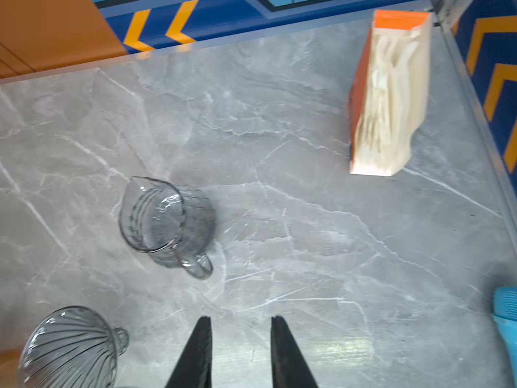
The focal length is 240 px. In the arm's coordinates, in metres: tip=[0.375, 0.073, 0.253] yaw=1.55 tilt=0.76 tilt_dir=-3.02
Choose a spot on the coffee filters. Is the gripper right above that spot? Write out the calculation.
Coffee filters: pixel (390, 94)
Going straight down, the gripper lands at: (267, 283)
Offset right in the picture ~ 0.144 m
Offset up in the picture ~ 0.190 m
Picture right, in the arm's axes = (cos(yaw), sin(yaw)) = (cos(1.55), sin(1.55)) = (0.021, 1.000)
Picture up, in the arm's axes = (-sin(yaw), cos(yaw)) = (-1.000, 0.021)
Move = offset right * picture right + offset up * picture up = 0.144 * (0.021, 1.000) + 0.190 * (-1.000, 0.021) = (-0.187, 0.148) m
Goal = tip + move = (0.375, 0.073) + (-0.187, 0.148) = (0.188, 0.221) m
Length of the move = sqrt((-0.187)**2 + 0.148**2) = 0.238 m
Lined up (within 0.02 m)? 0.238 >= 0.02, so no
